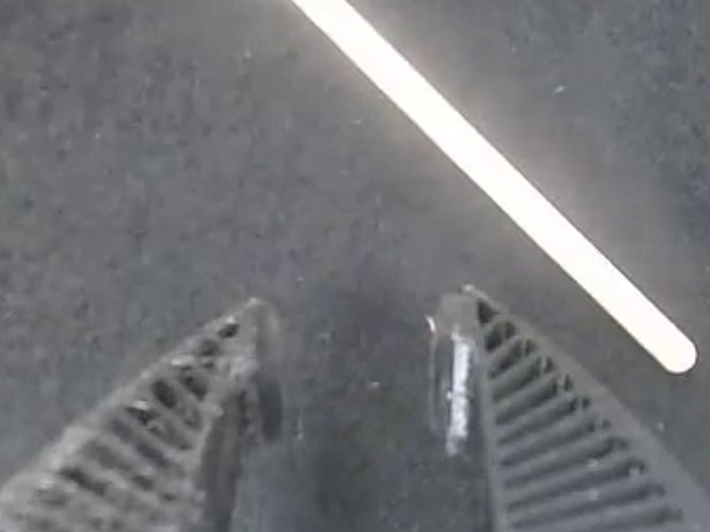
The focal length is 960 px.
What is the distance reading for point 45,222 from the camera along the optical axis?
145 millimetres

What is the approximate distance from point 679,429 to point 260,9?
0.315 feet

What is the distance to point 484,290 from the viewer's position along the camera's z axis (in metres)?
0.154

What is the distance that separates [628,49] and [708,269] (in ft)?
0.131

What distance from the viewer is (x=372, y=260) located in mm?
152

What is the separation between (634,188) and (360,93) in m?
0.049

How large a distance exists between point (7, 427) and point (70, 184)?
3.7 cm

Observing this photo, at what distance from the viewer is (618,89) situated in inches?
6.40

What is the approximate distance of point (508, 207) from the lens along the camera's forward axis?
15.6 cm

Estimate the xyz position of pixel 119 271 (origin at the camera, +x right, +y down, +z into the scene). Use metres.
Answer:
(-0.036, 0.001, 0.146)

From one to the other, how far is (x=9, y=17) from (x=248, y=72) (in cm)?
3.8

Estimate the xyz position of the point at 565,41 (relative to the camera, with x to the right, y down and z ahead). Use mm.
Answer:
(36, -39, 162)

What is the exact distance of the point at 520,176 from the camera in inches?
6.20

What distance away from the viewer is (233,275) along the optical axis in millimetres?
149

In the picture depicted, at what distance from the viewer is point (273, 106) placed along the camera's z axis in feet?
0.502

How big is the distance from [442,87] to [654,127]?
0.123 ft

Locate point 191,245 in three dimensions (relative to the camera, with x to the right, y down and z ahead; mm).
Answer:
(-25, -3, 148)

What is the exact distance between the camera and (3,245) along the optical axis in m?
0.144
